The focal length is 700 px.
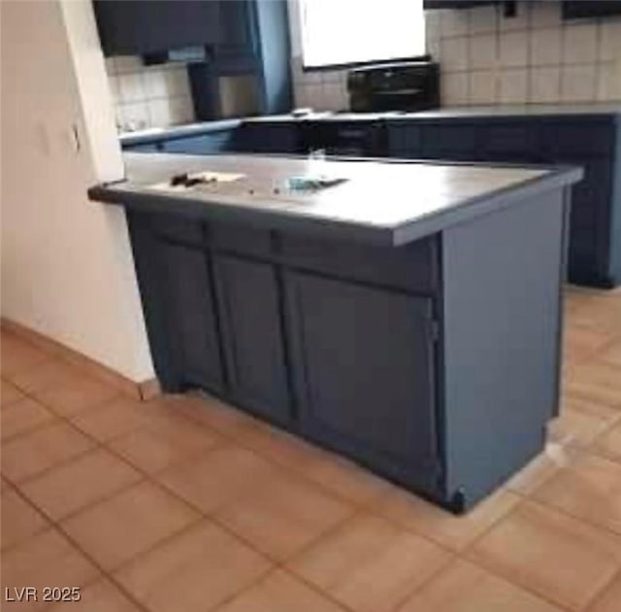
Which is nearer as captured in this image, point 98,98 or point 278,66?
point 98,98

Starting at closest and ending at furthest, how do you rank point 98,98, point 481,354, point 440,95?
point 481,354
point 98,98
point 440,95

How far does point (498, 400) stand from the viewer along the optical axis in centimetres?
190

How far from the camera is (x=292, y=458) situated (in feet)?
7.38

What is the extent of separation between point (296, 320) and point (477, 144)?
6.50 ft

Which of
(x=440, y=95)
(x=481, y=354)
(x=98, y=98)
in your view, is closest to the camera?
(x=481, y=354)

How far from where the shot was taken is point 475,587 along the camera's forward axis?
5.37ft

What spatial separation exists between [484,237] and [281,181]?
0.76 meters

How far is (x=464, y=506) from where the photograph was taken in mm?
1891

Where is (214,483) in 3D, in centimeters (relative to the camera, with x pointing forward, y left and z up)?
(217, 30, -55)

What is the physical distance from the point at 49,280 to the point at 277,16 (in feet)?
9.29

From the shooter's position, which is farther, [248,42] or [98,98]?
[248,42]

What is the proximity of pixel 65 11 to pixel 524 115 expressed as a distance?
2146 mm

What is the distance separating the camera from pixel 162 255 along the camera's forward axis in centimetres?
252

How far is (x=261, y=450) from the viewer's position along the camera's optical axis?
232 cm

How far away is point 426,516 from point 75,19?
1.88 metres

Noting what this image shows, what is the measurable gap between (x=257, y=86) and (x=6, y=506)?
3.67 m

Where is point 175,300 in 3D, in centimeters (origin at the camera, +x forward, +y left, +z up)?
(255, 50, 2)

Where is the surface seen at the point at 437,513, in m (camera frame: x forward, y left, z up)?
(1.91, -0.35, -0.57)

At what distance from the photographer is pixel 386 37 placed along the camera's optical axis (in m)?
4.61

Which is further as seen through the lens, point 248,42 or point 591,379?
point 248,42

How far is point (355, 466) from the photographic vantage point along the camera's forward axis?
2.15 metres

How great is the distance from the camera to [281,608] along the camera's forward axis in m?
1.64
